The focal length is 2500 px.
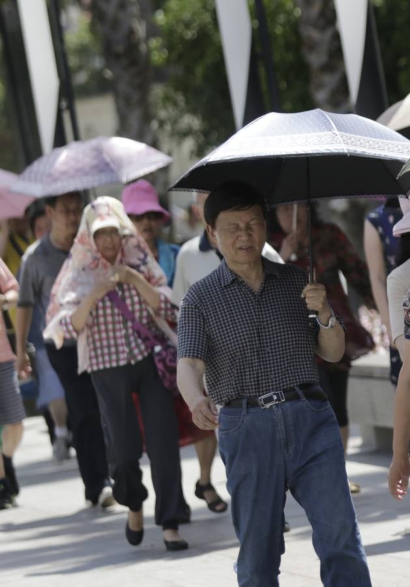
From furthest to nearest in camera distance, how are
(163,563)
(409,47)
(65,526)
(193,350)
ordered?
1. (409,47)
2. (65,526)
3. (163,563)
4. (193,350)

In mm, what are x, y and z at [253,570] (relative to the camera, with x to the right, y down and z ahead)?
(164, 930, 8414)

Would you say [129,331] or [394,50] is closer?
[129,331]

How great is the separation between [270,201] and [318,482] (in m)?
1.98

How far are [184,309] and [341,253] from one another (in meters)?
6.06

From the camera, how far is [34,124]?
3225 centimetres

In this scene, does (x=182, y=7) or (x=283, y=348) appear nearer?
(x=283, y=348)

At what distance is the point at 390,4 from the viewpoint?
135 ft

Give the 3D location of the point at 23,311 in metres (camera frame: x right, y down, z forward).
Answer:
(-1.23, 0.12, 16.95)

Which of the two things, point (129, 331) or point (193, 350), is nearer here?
point (193, 350)

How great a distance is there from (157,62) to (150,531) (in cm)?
3178

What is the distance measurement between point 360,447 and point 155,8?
5599 cm

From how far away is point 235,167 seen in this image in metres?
9.93

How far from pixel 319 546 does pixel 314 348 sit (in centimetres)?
83

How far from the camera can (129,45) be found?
3619 centimetres

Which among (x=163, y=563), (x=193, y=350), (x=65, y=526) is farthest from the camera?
(x=65, y=526)

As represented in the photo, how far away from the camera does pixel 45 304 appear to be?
674 inches

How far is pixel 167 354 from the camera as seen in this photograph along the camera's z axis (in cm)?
1351

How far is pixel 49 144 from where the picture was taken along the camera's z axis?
2419 centimetres

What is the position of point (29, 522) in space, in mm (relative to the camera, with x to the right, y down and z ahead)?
(-1134, 1472, 16125)

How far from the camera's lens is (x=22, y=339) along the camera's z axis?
669 inches

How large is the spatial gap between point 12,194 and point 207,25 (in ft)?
80.9

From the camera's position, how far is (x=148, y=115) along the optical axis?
124 ft
